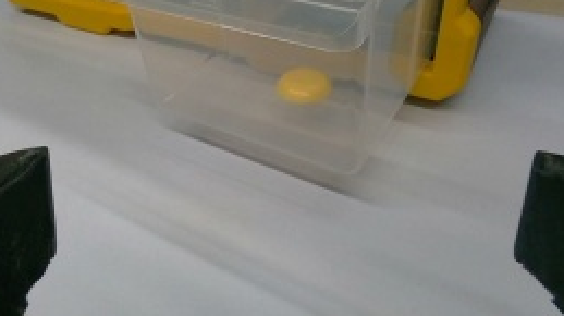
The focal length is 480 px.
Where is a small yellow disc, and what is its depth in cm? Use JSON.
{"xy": [303, 88], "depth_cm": 18.5}
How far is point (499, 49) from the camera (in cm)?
30.8
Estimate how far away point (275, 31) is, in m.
0.160
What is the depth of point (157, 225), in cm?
21.4
